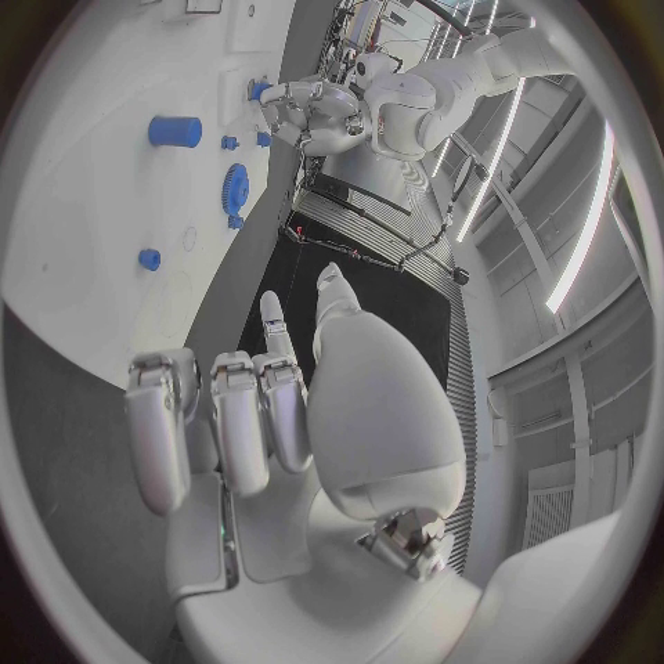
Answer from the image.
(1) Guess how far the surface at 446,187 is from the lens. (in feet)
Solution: approx. 9.6 ft
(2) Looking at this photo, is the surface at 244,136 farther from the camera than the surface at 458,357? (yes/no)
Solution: no
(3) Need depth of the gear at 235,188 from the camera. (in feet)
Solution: approx. 0.7 ft
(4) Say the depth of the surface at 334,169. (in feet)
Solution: approx. 2.0 ft
